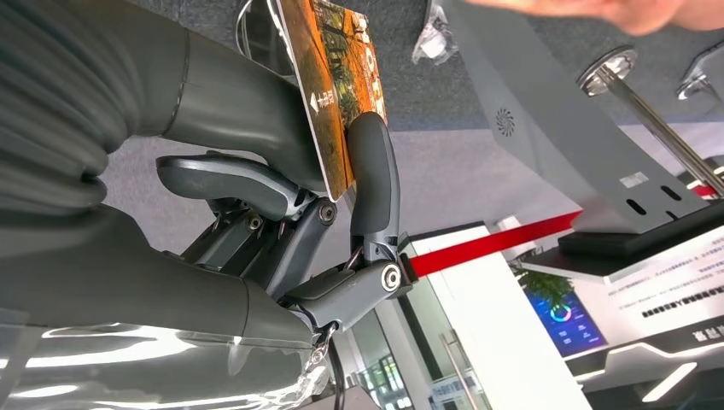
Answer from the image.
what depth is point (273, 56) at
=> 113.8 centimetres.
